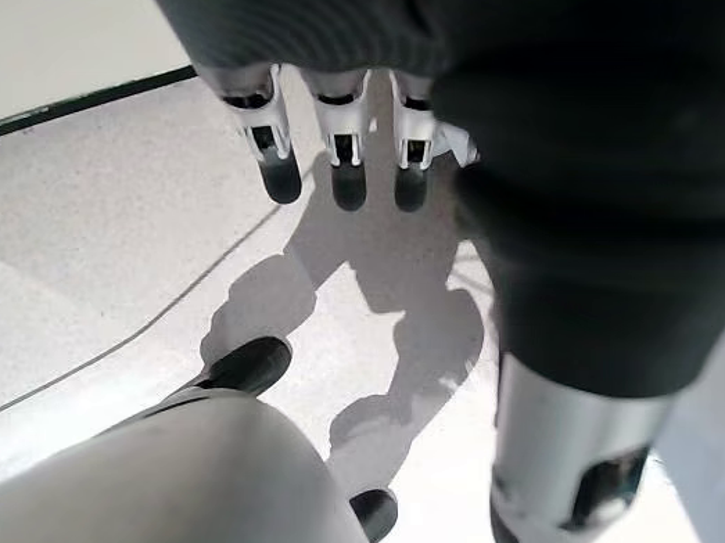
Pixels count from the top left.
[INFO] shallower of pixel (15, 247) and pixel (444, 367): pixel (15, 247)
